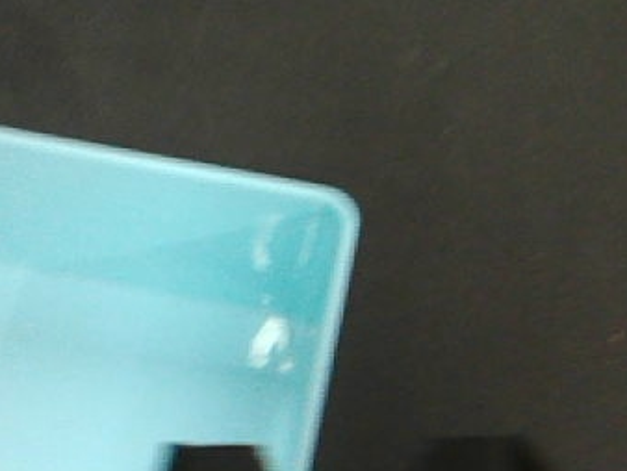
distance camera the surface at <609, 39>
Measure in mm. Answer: Looks like 521 mm.
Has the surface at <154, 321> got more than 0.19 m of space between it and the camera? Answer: yes
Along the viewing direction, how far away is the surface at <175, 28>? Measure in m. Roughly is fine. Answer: Close to 0.50 m.
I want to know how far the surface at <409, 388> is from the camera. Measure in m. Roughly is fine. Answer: Close to 0.41 m.
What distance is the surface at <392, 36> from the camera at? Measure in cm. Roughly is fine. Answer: Close to 51 cm.
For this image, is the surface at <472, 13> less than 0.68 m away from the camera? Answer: yes
